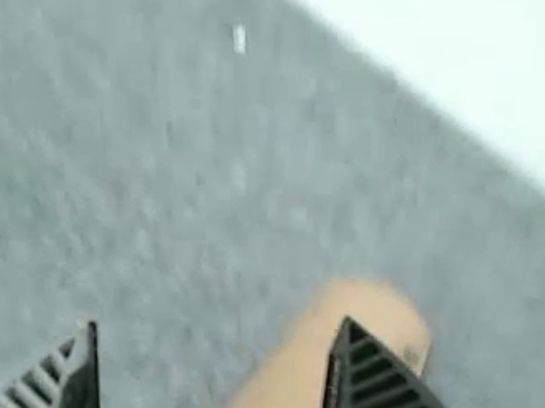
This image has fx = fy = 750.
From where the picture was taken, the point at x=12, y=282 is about 35.6cm away.
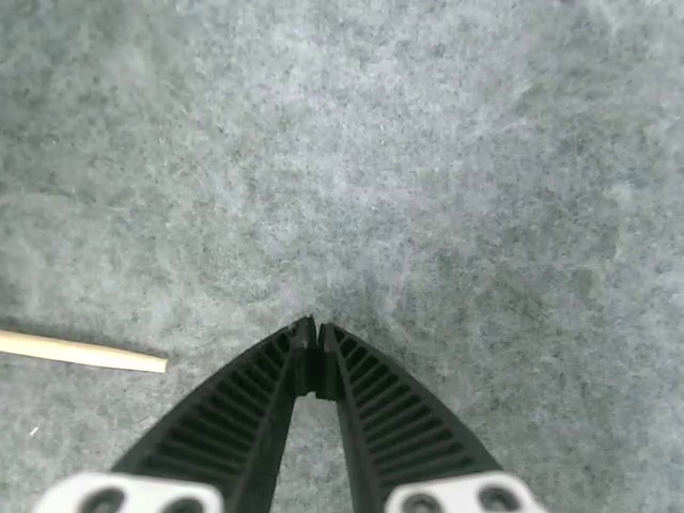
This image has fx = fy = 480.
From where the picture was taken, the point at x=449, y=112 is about 14.1cm away.
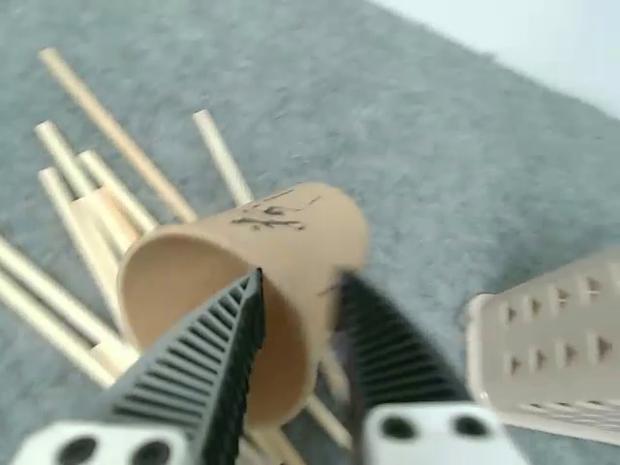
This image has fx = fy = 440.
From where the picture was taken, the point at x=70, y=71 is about 23.0cm away.
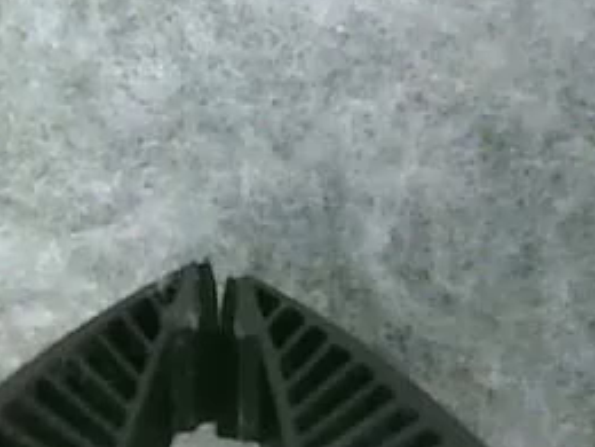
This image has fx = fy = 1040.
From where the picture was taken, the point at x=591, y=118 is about 13.8cm away.
